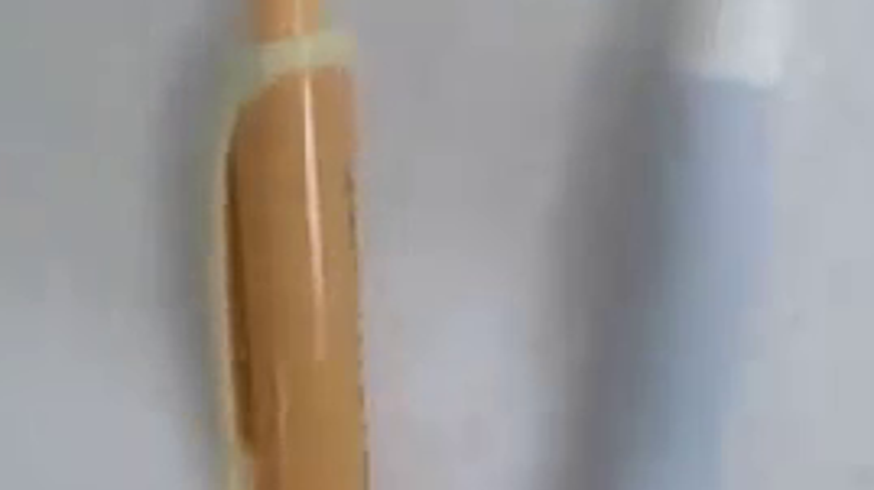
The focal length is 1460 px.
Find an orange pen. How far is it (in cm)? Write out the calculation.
Position in the image: (300, 335)
Endpoints: (213, 348), (362, 340)
Apparent size = sqrt((362 - 213)^2 + (348 - 340)^2) = 149 px
Real size ≈ 1.6 cm
Distance = focal length * real size / apparent size = 1460 * 1.6 / 149 = 15.7 cm
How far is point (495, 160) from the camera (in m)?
0.15
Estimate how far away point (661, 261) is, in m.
0.15
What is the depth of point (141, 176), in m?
0.15
